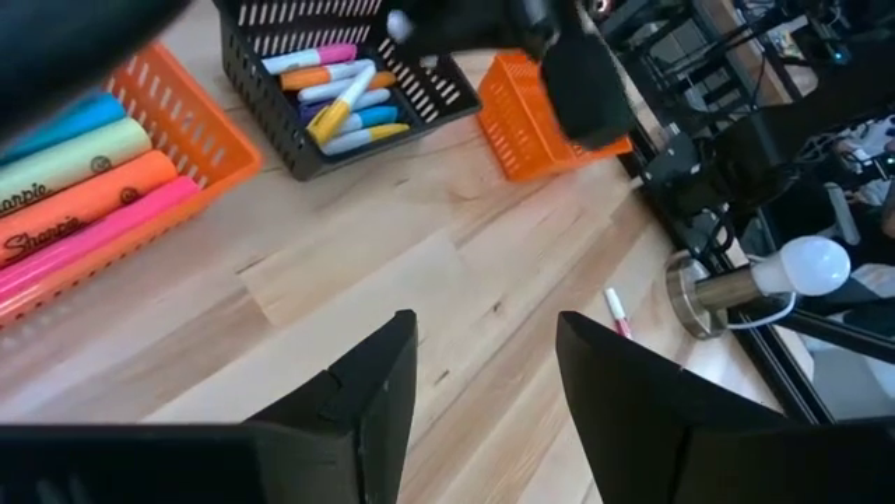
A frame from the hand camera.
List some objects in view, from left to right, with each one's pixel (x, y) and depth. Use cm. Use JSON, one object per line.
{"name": "orange highlighter", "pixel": [23, 233], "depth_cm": 17.9}
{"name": "pink highlighter", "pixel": [28, 272], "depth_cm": 17.4}
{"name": "blue highlighter", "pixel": [95, 111], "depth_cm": 20.6}
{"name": "orange plastic basket", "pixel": [181, 119], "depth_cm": 21.4}
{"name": "orange highlighter", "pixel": [295, 80], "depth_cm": 29.6}
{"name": "yellow highlighter", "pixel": [330, 119], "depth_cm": 28.8}
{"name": "orange marker", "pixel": [333, 90], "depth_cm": 31.2}
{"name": "pink marker", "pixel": [343, 52], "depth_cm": 32.9}
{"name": "yellow marker", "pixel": [344, 143], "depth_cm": 30.1}
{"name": "blue marker", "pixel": [375, 115], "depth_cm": 32.5}
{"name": "black plastic basket", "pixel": [428, 100], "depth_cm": 35.4}
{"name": "red white marker", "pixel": [617, 310], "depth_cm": 42.9}
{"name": "white light bulb", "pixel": [811, 266], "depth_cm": 42.9}

